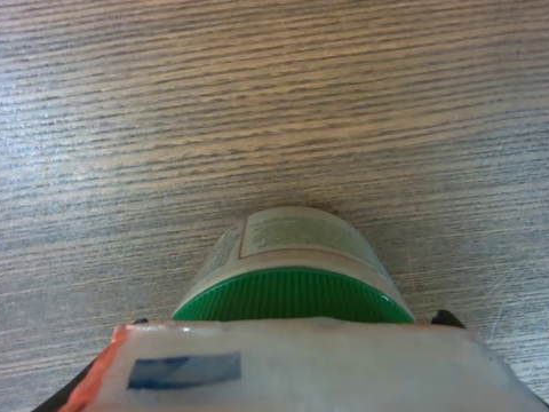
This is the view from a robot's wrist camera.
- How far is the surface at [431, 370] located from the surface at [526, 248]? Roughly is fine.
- 11 cm
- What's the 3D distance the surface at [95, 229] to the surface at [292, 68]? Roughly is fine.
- 10 cm
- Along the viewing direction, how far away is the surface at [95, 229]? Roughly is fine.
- 15 cm
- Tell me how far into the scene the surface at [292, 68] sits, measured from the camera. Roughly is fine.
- 14 cm
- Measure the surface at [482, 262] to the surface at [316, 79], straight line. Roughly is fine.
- 10 cm
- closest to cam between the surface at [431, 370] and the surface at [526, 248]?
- The surface at [431, 370]
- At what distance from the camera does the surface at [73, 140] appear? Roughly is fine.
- 14 cm
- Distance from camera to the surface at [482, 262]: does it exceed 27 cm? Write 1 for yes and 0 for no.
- 0
